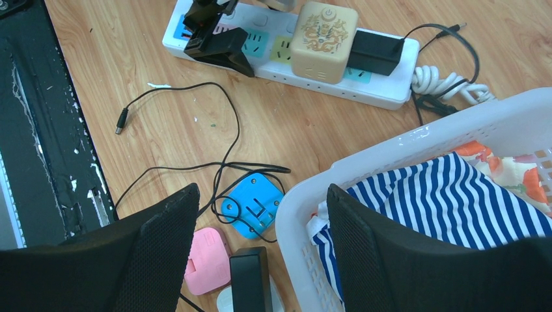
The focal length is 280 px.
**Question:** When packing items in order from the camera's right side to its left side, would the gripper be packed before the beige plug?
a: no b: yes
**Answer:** a

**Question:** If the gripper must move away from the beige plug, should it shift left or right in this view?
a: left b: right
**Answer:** a

